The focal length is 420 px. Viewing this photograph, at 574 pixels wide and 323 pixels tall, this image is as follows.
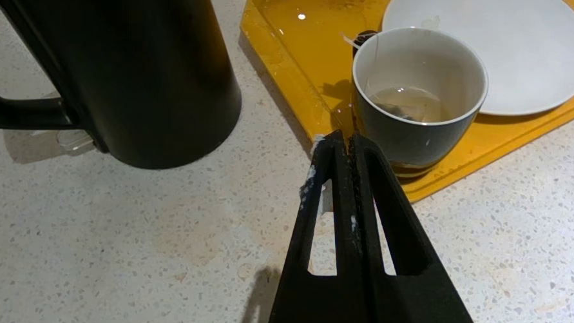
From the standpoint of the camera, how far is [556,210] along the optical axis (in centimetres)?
32.7

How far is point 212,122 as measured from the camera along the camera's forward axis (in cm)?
35.7

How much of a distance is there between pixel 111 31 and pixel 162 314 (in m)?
0.194

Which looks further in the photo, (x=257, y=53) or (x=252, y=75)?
(x=252, y=75)

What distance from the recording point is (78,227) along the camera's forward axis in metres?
0.344

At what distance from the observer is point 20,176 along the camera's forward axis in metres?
0.374

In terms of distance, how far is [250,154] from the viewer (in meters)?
0.372

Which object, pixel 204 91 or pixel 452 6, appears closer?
pixel 204 91

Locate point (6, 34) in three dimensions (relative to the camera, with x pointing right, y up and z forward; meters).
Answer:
(-0.313, 0.142, 0.481)

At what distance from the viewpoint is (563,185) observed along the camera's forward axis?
0.338 m

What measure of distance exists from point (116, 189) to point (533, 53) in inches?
16.19

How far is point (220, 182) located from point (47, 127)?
0.140 meters

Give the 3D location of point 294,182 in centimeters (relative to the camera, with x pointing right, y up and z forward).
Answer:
(0.7, -1.8, 35.4)

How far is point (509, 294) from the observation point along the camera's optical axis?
11.62 inches

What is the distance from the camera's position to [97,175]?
0.371 meters

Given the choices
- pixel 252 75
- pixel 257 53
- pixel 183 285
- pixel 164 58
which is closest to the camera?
pixel 164 58

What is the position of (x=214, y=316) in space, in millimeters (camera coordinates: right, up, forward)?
(-52, -110, 301)

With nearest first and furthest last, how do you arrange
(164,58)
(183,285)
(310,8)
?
1. (164,58)
2. (183,285)
3. (310,8)

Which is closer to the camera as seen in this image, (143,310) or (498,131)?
(143,310)

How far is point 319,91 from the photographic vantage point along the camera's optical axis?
0.404m

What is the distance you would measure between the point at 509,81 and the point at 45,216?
1.402ft

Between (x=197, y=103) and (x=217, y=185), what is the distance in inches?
2.82

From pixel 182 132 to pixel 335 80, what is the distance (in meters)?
0.158
